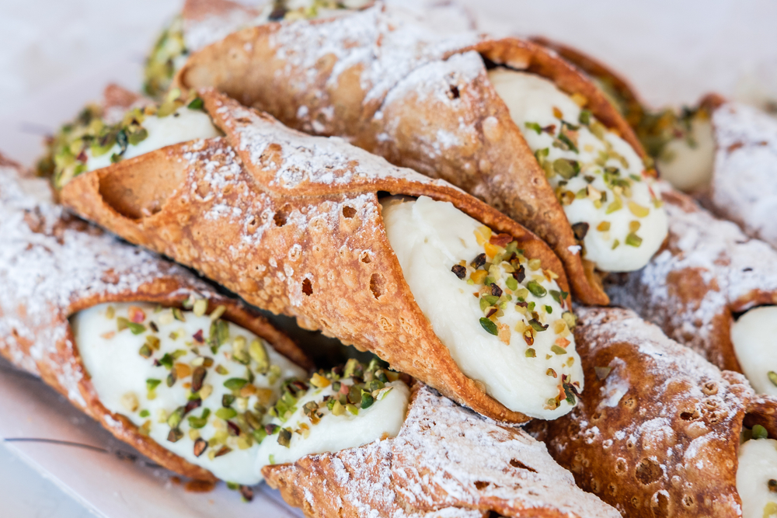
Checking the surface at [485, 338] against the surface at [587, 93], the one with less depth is the surface at [485, 338].
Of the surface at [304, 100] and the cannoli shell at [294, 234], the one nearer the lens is the cannoli shell at [294, 234].
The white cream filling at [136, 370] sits 20 centimetres from the camera.
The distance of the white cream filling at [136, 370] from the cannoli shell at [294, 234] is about 5 centimetres.
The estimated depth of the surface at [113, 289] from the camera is 20 centimetres.
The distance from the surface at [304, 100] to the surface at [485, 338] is 8 centimetres.
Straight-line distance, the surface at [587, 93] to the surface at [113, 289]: 12 centimetres.
